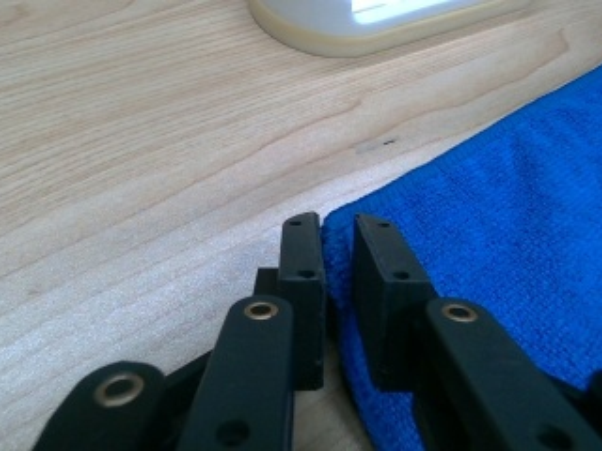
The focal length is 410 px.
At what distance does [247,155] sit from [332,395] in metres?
0.080

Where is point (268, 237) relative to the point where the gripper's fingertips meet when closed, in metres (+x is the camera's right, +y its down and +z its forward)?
(-0.018, -0.004, 0.007)

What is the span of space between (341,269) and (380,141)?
0.065 meters

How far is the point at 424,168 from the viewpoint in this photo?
142 mm

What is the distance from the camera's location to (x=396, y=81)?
16.8 cm

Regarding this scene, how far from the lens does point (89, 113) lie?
0.132 metres

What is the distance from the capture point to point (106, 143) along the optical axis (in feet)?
0.416

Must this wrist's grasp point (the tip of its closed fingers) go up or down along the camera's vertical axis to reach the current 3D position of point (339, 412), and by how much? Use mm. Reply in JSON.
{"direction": "down", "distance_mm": 32}

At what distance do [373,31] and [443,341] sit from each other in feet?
0.450

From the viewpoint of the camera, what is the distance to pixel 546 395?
0.173 ft

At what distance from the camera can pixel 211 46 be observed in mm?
160

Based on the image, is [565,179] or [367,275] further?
[565,179]

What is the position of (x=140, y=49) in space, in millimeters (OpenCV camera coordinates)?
(-60, -66, 152)

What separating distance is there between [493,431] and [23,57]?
0.172 meters

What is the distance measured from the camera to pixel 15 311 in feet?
0.320

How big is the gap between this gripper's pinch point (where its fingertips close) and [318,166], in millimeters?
36

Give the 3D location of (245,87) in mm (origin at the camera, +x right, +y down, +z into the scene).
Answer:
(-21, -51, 151)

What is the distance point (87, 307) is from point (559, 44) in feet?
0.782

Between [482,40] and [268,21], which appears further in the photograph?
[482,40]

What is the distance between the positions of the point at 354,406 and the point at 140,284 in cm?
6.2

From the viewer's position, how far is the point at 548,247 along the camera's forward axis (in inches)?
4.63

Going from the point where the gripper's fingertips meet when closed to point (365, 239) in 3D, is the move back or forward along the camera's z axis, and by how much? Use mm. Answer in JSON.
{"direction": "back", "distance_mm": 24}

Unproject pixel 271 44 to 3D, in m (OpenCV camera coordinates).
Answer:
(-0.012, -0.074, 0.166)

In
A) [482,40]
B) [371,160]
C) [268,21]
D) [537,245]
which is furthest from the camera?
[482,40]

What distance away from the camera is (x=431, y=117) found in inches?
6.31

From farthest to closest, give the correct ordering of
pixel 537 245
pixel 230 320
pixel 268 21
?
pixel 268 21 → pixel 537 245 → pixel 230 320

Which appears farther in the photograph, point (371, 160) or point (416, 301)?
point (371, 160)
